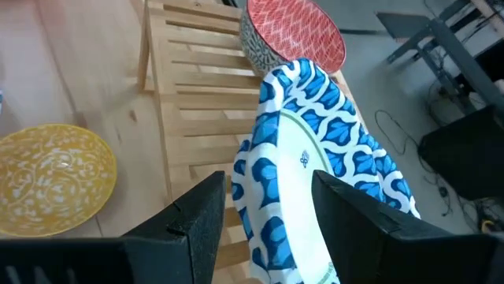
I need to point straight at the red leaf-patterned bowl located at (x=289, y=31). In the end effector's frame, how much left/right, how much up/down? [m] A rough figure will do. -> The gripper should go 0.03 m right and 0.07 m up.
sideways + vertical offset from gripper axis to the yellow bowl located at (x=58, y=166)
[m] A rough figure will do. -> The in-plane displacement from the gripper axis to the yellow bowl located at (x=58, y=166) amounts to 0.25 m left and 0.08 m down.
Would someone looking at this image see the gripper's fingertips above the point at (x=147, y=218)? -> Yes.
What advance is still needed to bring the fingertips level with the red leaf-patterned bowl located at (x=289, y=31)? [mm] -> Close to 230 mm.
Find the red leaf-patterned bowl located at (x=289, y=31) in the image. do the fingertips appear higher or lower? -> In the image, the fingertips appear lower than the red leaf-patterned bowl located at (x=289, y=31).
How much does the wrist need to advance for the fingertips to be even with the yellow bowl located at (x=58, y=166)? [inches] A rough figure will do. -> About 7 in along the axis.
